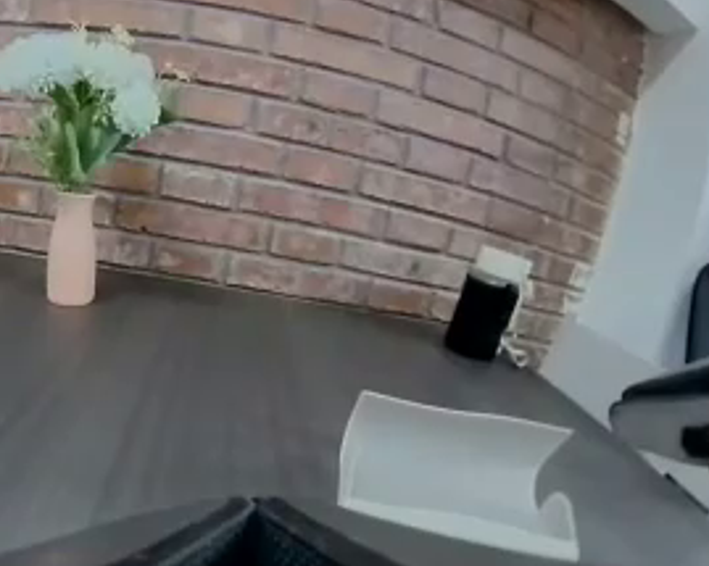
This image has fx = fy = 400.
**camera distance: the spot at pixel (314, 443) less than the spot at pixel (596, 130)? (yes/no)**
Yes.

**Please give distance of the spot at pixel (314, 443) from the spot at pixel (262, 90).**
Around 48.6cm.

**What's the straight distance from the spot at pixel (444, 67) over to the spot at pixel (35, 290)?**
Around 67.8cm.

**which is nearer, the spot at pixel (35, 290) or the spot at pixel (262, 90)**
The spot at pixel (35, 290).

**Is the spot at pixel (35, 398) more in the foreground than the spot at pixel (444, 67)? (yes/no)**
Yes.

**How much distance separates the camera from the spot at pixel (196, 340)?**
Around 39.4cm.

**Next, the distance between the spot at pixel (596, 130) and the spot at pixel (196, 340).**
Around 80.6cm.

